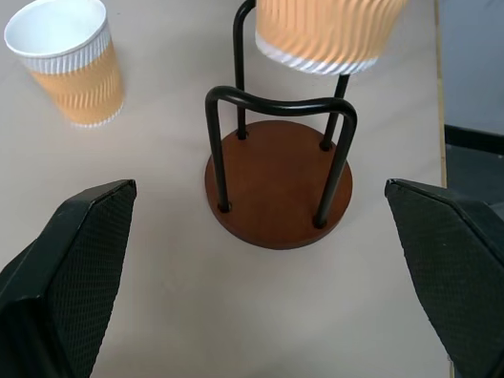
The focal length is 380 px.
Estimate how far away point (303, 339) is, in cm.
21.7
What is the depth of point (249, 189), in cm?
26.6
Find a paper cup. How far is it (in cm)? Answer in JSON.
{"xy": [58, 33], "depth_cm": 29.5}
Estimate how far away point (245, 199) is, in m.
0.262
